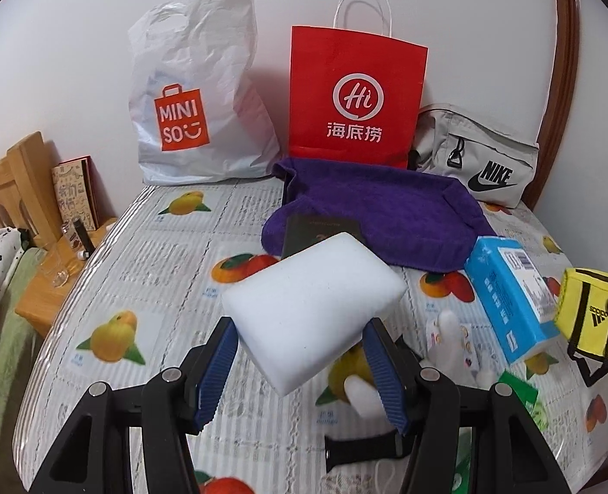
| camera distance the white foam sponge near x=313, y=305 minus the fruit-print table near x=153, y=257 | -7 in |
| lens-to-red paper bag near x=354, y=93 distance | 15 in |
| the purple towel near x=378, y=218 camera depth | 15 in |
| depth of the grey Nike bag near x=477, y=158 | 17 in |
